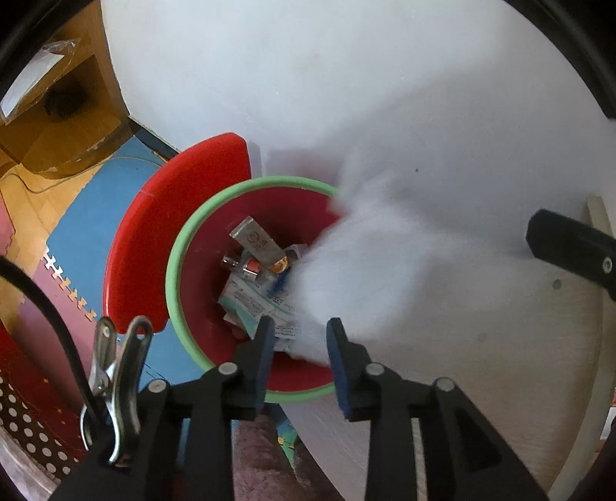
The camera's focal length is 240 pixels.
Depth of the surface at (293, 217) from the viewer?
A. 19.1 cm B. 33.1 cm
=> B
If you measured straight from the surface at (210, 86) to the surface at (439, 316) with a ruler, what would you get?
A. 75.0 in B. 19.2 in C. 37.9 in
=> B
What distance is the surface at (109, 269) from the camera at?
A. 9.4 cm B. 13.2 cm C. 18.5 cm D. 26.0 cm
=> C
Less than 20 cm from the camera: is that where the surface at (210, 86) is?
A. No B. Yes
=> A
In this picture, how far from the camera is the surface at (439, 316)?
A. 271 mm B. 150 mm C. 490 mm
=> A
